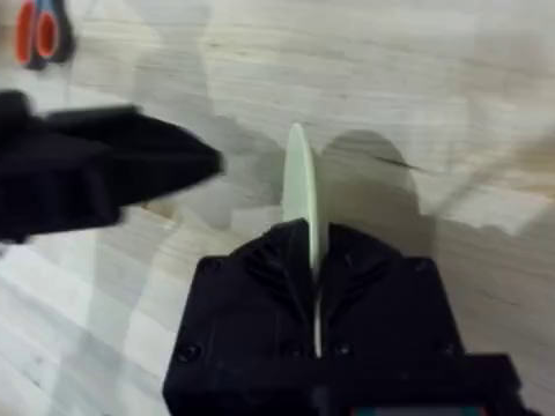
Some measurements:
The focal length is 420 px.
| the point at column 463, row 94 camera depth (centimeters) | 23.4 |
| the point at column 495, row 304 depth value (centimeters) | 23.1 |
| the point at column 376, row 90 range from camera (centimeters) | 26.3 |
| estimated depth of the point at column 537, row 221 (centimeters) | 21.8 |
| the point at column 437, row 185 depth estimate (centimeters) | 24.5 |
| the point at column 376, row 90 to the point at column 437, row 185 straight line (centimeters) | 7.1 |
